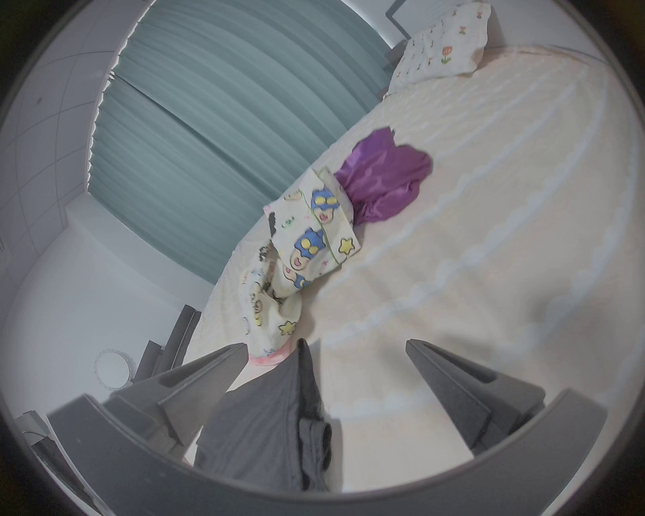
1. Let me know the depth of the spot at pixel <252, 148>. Give it in centimetres. Just the number.
124.2
2. Is the spot at pixel <329, 310> farther from the camera than the spot at pixel <340, 356>? Write 1 for yes and 0 for no.
1
3. does the spot at pixel <440, 129> sit closer to the lens than the spot at pixel <459, 231> does
Write 1 for yes and 0 for no.
0
